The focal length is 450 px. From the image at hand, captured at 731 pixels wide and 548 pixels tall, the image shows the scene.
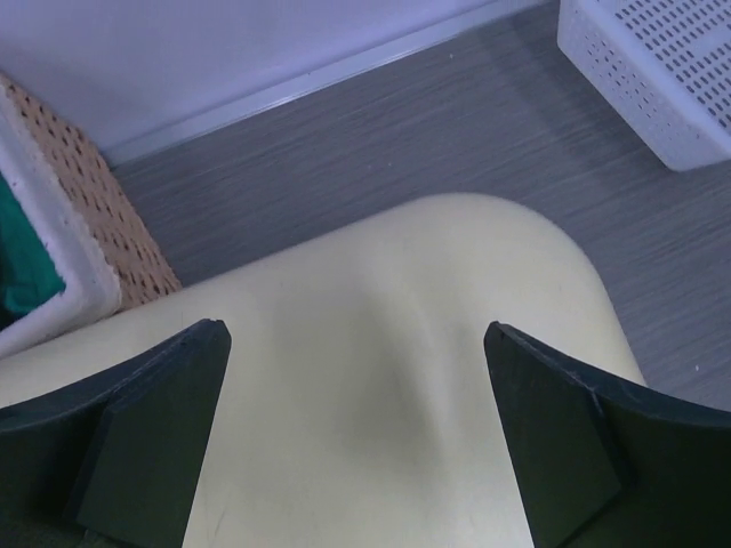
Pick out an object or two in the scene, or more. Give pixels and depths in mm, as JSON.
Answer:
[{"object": "yellow shell", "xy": [388, 274], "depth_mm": 202}]

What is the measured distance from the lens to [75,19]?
34.1cm

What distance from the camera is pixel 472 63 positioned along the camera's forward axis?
0.482 metres

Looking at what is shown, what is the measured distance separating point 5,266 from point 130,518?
34.2 centimetres

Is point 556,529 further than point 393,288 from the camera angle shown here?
No

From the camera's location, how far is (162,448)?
10.0 centimetres

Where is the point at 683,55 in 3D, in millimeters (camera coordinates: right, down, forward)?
(337, -235, 472)

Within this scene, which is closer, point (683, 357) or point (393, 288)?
point (393, 288)

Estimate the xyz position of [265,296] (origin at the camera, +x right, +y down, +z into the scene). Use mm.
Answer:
(-46, 9, 202)

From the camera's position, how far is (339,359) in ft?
0.638

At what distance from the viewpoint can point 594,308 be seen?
0.649 ft

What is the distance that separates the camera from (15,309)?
325mm

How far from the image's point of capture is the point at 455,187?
0.451 metres

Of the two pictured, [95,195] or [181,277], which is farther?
[181,277]

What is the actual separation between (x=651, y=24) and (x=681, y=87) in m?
0.183

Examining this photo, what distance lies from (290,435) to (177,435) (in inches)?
3.38

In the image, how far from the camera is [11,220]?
1.082 ft

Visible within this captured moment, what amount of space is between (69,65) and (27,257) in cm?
16.6
